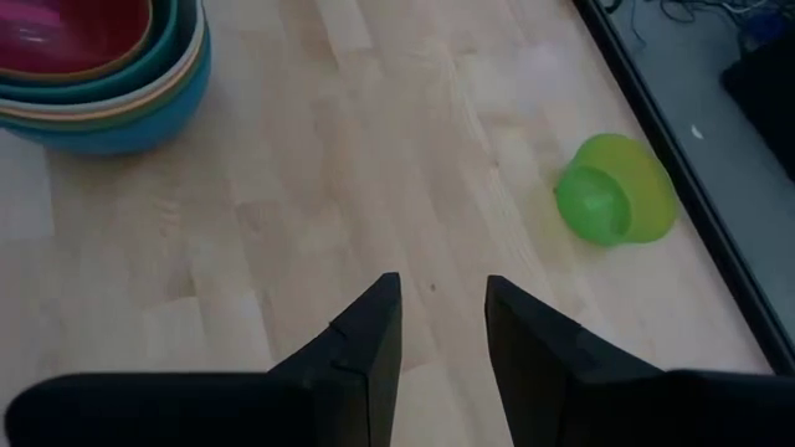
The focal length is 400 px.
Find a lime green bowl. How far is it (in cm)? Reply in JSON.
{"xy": [614, 191], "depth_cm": 44.6}
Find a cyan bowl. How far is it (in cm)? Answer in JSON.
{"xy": [139, 73], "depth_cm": 26.4}
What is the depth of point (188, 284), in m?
0.316
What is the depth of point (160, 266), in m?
0.316
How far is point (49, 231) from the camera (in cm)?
30.5
